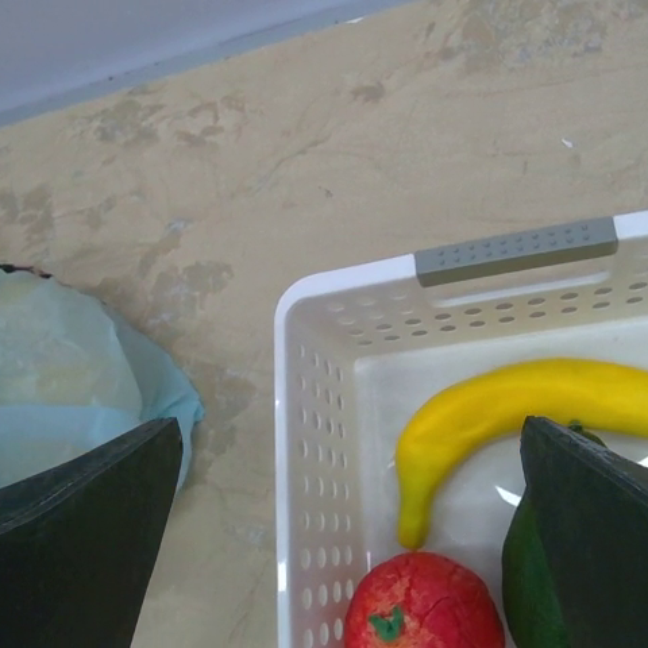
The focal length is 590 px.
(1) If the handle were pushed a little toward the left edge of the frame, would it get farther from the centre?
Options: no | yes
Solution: no
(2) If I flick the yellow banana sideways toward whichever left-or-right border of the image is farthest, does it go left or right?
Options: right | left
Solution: left
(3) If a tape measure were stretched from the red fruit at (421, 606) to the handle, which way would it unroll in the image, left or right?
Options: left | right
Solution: right
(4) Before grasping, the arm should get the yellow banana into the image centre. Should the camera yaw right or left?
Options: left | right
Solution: right
